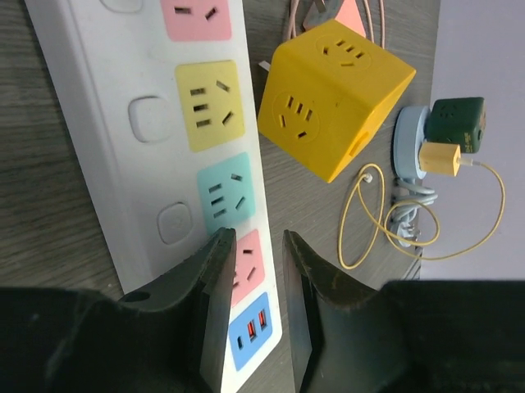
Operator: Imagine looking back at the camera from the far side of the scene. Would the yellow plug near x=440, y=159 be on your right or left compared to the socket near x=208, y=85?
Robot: Left
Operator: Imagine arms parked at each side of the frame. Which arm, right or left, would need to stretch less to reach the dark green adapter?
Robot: Right
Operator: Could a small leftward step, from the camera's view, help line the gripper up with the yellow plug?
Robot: No
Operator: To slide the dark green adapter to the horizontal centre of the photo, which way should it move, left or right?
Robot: Left
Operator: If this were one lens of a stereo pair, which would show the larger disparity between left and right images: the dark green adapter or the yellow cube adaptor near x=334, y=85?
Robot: The yellow cube adaptor
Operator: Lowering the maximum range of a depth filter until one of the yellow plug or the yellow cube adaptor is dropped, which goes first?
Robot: The yellow plug
